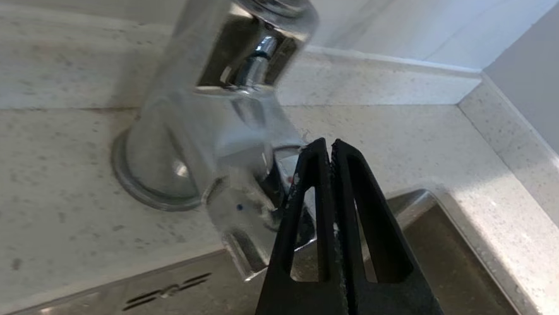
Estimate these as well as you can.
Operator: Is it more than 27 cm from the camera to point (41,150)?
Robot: no
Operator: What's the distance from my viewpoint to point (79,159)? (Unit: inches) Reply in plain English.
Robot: Point (79,159) sits 8.3 in from the camera.
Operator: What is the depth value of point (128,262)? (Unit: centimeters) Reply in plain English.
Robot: The camera sees point (128,262) at a depth of 19.7 cm.
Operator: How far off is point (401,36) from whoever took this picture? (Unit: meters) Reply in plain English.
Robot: The camera sees point (401,36) at a depth of 0.333 m.
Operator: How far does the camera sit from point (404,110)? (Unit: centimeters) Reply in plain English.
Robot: The distance from the camera to point (404,110) is 43.4 cm.
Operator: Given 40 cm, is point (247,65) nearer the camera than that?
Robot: yes
